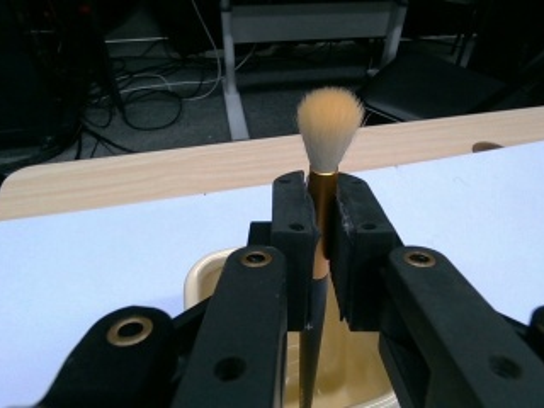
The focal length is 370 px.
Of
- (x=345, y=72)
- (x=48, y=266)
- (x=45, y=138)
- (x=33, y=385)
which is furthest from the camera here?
(x=345, y=72)

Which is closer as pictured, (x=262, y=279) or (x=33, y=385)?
(x=262, y=279)

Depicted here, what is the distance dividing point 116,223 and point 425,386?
0.30 meters

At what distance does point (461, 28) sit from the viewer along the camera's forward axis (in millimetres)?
2242

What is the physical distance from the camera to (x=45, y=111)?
1.33m

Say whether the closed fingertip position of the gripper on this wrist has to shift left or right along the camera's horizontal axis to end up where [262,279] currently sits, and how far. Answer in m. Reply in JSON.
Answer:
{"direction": "left", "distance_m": 0.018}

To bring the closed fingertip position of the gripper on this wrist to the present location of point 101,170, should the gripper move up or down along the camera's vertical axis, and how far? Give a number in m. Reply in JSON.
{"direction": "up", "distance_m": 0.042}

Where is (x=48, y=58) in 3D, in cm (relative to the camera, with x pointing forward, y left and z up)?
(144.2, 84.5, 55.2)

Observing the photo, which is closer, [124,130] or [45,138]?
[45,138]

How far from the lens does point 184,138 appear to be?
1.55m

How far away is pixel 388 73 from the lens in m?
1.01

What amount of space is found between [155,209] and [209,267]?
0.596 feet

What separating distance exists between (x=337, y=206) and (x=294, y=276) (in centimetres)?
2.4

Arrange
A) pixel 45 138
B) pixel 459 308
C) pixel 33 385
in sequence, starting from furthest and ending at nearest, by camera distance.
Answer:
pixel 45 138 > pixel 33 385 > pixel 459 308

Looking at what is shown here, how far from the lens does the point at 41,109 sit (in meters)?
1.32

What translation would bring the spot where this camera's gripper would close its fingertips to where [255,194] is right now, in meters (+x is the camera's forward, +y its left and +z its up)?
(0.233, 0.031, 0.016)

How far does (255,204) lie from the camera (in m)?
0.34

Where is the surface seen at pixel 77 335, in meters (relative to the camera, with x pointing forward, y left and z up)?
(0.254, 0.130, -0.088)

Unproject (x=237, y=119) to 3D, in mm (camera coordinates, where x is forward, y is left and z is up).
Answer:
(1599, 147, 361)

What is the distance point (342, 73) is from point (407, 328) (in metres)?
2.06

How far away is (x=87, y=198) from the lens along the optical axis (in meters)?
0.37

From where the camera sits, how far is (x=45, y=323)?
0.26 meters

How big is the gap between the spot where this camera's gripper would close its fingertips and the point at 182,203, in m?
0.24

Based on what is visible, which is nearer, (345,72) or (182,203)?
(182,203)

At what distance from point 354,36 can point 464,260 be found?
5.231 feet

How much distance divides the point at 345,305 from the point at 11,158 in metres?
1.64

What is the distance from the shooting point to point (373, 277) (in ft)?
0.27
